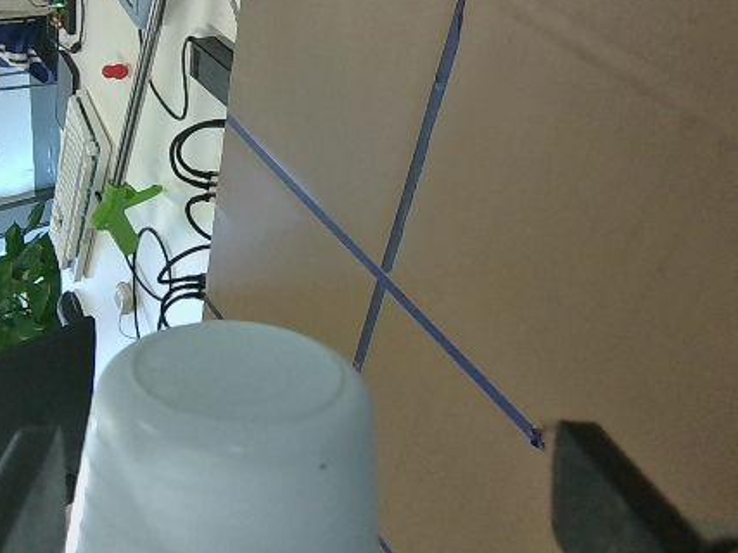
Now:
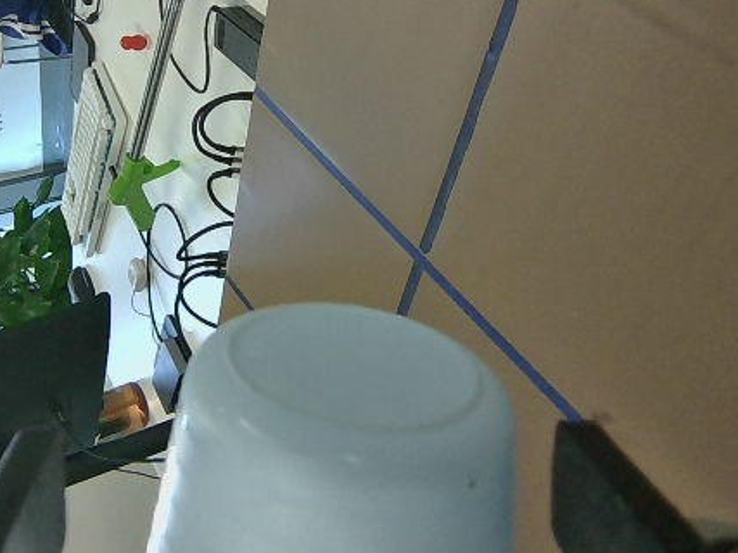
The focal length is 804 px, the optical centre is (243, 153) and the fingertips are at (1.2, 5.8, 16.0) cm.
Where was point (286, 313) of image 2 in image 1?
[192, 329]
